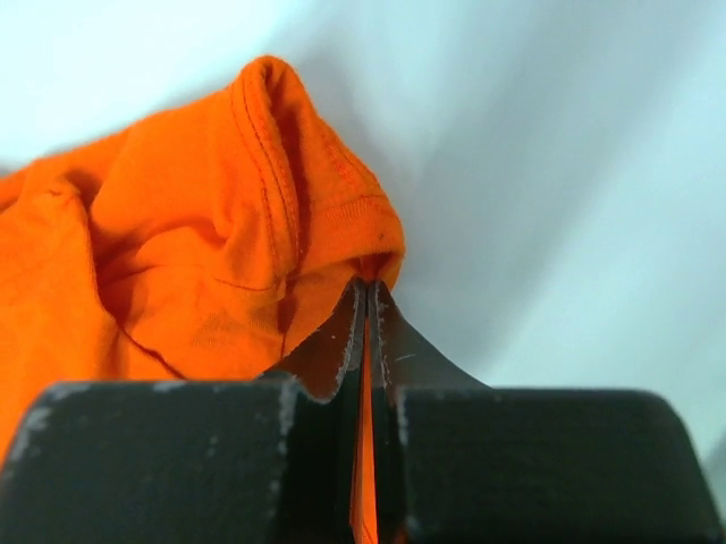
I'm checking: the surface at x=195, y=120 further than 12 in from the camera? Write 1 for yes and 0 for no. 0
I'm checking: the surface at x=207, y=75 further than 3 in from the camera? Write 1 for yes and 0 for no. 1
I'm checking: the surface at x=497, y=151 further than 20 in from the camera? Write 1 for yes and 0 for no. 0
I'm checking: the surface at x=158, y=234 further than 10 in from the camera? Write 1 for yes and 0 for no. 0
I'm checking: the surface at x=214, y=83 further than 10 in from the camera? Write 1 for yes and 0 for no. 0
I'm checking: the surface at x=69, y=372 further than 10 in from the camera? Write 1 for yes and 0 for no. 0
